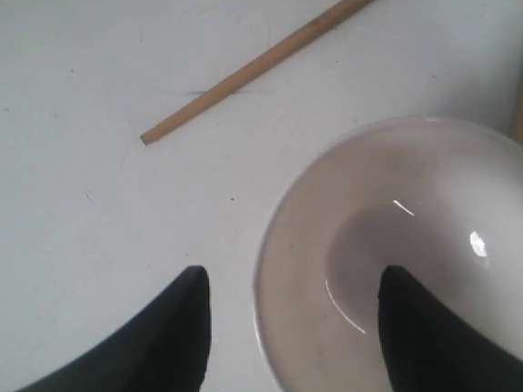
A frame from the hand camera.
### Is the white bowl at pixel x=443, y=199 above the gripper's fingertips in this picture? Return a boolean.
True

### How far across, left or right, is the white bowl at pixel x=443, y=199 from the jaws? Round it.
Right: 6 centimetres

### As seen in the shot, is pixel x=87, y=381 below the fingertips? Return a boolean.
True

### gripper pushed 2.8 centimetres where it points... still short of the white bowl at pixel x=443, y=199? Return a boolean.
True

